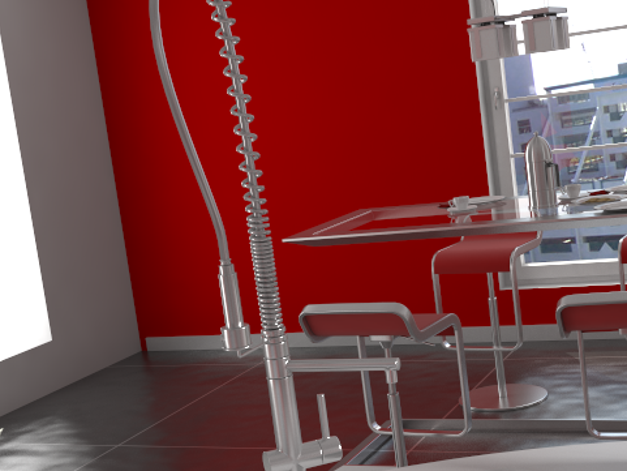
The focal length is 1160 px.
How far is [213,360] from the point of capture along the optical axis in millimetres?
7119

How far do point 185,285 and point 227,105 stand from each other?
3.98ft

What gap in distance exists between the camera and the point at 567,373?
578 cm

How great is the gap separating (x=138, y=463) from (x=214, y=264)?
233 cm

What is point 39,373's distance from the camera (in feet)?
22.1

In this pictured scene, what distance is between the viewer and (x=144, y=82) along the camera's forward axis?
7.35m

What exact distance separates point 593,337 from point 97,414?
275 centimetres

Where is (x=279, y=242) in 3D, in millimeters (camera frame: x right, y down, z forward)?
(-210, 41, 7138)

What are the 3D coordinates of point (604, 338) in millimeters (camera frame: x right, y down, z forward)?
(1596, 567, 6381)

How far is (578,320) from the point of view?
3476 mm

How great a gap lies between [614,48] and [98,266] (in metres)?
3.39

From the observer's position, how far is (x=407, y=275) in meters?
6.82

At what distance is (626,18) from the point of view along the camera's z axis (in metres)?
6.20

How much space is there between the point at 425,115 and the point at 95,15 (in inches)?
90.5

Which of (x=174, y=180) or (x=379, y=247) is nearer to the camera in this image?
(x=379, y=247)

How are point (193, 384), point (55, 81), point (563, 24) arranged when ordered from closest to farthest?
1. point (563, 24)
2. point (193, 384)
3. point (55, 81)

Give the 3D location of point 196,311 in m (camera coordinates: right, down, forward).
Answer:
(-0.76, 0.49, 7.47)

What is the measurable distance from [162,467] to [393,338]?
1.65 meters

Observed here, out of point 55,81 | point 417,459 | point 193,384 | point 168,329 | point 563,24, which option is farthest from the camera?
point 168,329

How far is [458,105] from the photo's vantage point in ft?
21.4

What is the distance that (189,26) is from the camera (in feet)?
23.4

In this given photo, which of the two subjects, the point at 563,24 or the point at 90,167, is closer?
the point at 563,24
